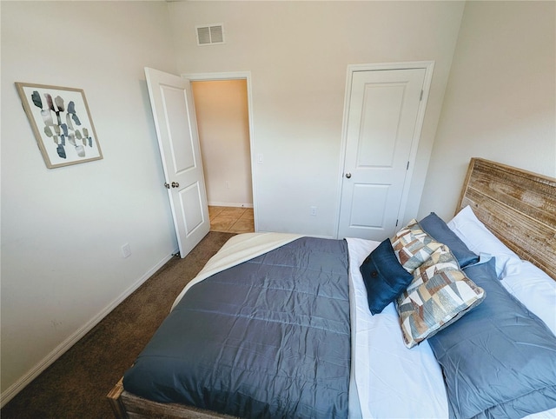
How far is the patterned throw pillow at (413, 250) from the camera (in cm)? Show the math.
Edge pixels: (430, 236), (402, 265)
Actual size ~ 23.3 cm
Size in the image = sqrt((430 - 402)**2 + (265 - 236)**2) = 40 px
Focal length ~ 220 px
Depth = focal length * actual size / size in the image = 220 * 23.3 / 40 = 128.2 cm
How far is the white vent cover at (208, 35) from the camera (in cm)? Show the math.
Edge pixels: (196, 35), (223, 35)
Actual size ~ 28.7 cm
Size in the image = 223 - 196 = 27 px
Depth = focal length * actual size / size in the image = 220 * 28.7 / 27 = 233.9 cm
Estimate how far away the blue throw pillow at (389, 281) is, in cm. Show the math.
Edge pixels: (368, 255), (395, 300)
Actual size ~ 27.9 cm
Size in the image = sqrt((395 - 368)**2 + (300 - 255)**2) = 52 px
Depth = focal length * actual size / size in the image = 220 * 27.9 / 52 = 118.0 cm
